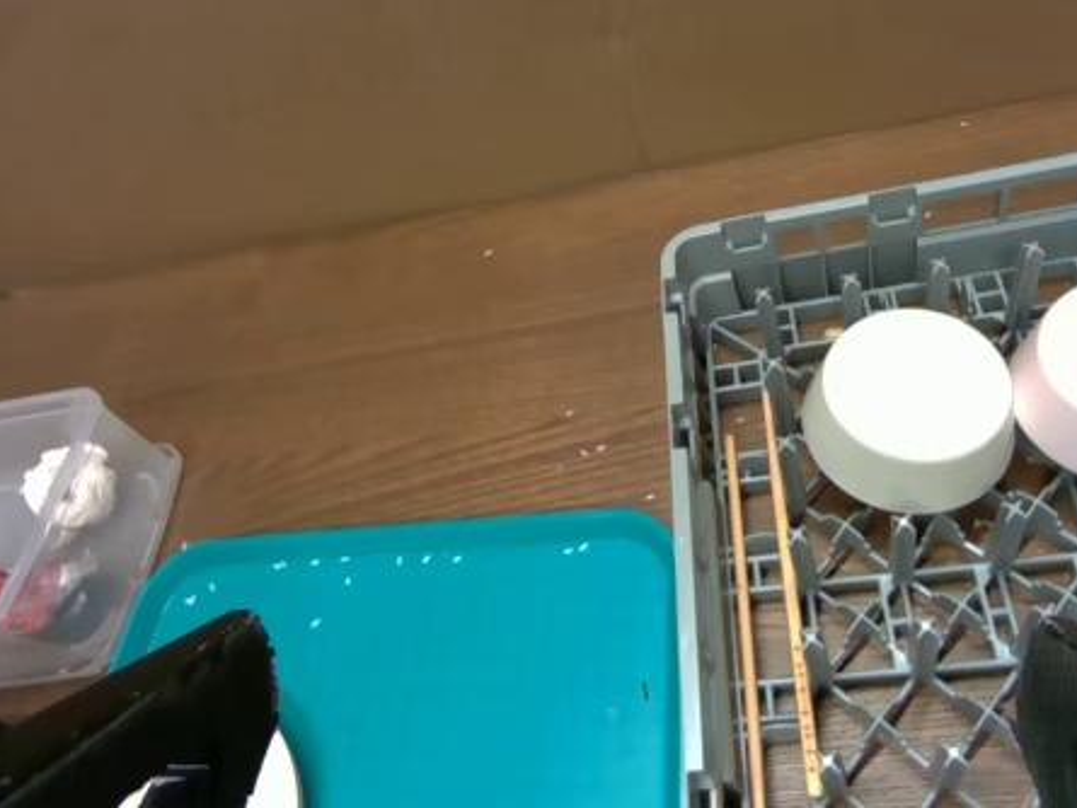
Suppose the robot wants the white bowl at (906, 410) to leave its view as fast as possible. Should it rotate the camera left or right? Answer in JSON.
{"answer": "left"}
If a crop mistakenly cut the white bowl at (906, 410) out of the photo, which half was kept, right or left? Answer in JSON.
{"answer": "left"}
